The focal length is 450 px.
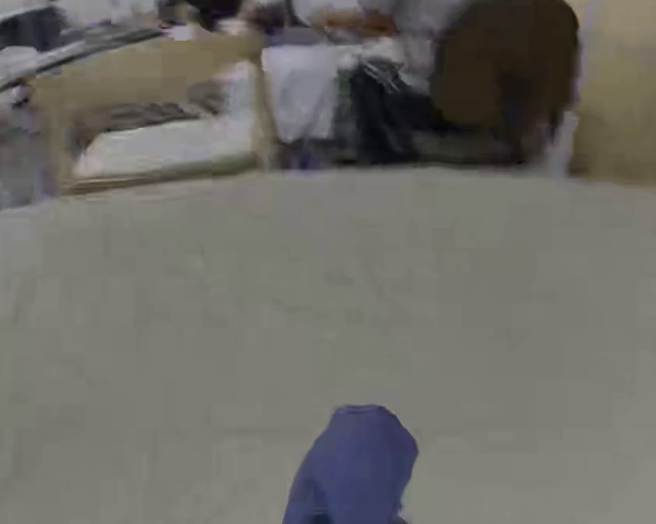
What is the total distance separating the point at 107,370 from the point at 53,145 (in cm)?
82.6

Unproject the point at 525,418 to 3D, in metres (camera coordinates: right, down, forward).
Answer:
(0.169, 0.131, 0.338)

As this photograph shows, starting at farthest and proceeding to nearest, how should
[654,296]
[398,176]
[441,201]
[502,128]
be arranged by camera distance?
1. [502,128]
2. [398,176]
3. [441,201]
4. [654,296]

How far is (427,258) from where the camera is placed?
538 millimetres

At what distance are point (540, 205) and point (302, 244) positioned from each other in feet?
1.277

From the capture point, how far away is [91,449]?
32.4cm

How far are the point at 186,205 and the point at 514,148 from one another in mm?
841

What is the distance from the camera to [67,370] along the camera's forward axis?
15.77 inches

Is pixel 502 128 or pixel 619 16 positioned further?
pixel 619 16

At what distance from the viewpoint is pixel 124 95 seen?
75.9cm

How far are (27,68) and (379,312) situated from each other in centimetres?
153.2

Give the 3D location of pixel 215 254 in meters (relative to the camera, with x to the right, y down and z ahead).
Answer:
(-0.144, -0.011, 0.560)

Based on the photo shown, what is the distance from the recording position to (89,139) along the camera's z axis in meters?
1.125

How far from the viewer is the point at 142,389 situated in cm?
38.0

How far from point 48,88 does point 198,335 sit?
699 millimetres

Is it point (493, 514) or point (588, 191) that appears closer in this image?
point (493, 514)

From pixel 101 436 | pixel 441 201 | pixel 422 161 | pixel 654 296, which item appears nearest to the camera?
pixel 101 436

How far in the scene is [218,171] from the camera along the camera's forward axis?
38.72 inches

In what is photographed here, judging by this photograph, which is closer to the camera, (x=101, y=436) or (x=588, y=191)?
(x=101, y=436)

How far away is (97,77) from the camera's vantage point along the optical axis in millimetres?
733

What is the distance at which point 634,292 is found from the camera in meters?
0.477

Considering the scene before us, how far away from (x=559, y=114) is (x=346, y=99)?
2.546ft

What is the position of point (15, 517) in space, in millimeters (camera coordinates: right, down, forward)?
(-264, 195, 265)
